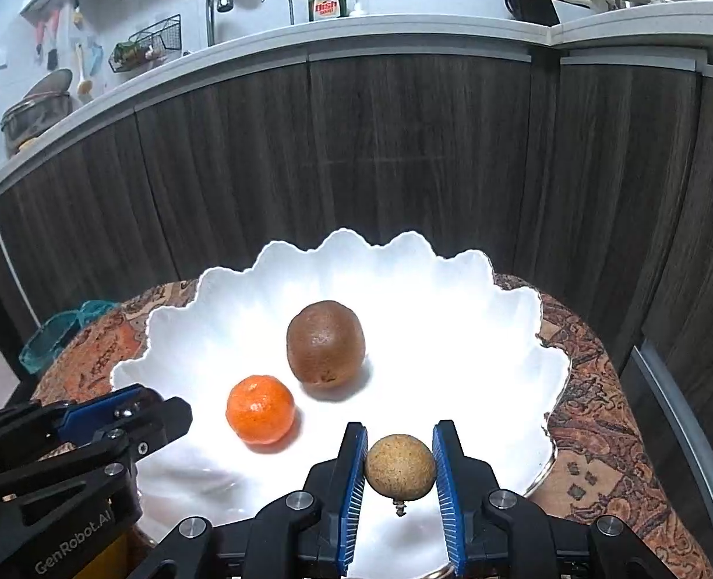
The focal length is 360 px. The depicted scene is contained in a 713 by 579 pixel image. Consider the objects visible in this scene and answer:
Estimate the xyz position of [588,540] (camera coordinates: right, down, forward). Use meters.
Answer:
(0.049, 0.053, 0.051)

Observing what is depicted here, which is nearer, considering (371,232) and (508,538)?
(508,538)

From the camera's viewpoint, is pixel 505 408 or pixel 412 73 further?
pixel 412 73

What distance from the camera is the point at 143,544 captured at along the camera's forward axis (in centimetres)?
15.3

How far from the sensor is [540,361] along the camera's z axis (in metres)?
0.176

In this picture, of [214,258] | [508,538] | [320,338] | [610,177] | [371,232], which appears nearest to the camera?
[508,538]

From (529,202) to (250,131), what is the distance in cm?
56.2

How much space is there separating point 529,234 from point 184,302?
643mm

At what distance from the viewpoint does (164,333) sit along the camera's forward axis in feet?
0.817

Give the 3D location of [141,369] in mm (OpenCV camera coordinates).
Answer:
(-154, 50, 218)

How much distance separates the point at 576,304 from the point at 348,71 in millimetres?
557

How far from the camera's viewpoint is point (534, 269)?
0.700 meters

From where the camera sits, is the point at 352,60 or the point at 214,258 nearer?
the point at 352,60

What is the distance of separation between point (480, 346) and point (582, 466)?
10.8 cm

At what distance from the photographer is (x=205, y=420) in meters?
0.226

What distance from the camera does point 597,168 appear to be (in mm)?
407

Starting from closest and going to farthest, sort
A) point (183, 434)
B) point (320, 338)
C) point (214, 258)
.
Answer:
point (183, 434), point (320, 338), point (214, 258)

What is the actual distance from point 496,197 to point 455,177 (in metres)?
0.090

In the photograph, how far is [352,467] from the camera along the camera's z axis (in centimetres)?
8.8

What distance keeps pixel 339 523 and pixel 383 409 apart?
6.52 inches

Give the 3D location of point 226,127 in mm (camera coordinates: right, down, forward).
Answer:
(-261, -324, 631)

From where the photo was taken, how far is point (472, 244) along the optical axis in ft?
2.341

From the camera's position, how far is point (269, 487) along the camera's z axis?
0.188 meters
